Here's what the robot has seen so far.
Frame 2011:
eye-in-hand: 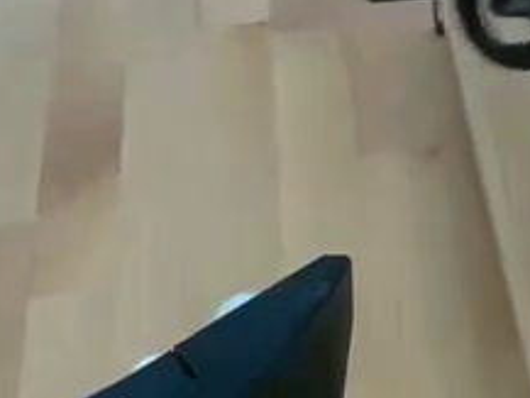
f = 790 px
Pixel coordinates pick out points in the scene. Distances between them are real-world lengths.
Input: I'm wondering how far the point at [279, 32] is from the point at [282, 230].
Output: 14.3 centimeters.
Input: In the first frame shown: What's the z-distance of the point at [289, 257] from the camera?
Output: 45.2 centimeters.
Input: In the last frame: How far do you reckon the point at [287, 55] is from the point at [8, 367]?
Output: 23.9 centimeters.
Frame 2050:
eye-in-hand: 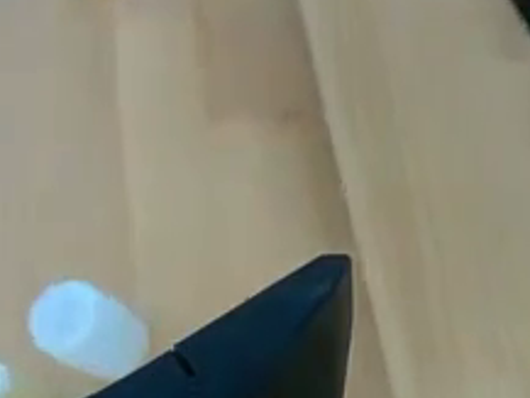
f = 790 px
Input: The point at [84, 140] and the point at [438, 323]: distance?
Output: 22.9 centimeters.
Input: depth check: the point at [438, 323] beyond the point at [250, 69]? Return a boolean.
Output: False
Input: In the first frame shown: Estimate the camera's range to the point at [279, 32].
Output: 52.6 centimeters.
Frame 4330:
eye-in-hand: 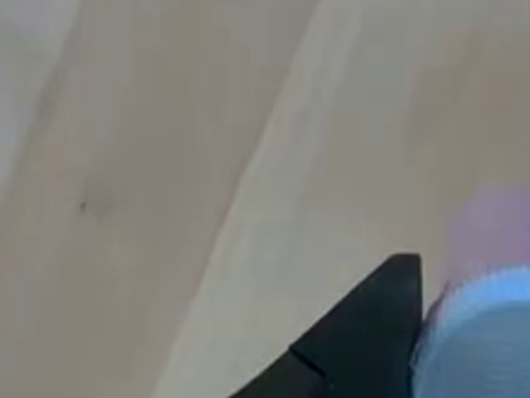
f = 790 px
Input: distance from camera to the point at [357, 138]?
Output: 17.7 centimeters.
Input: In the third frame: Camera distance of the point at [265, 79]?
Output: 18.0 centimeters.
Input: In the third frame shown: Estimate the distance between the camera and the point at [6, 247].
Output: 20.2 centimeters.
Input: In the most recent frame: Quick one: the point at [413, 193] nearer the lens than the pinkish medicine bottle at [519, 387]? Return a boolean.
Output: False
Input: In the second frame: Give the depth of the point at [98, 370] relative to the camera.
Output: 38.8 centimeters.
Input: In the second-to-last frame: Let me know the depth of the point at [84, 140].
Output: 46.6 centimeters.
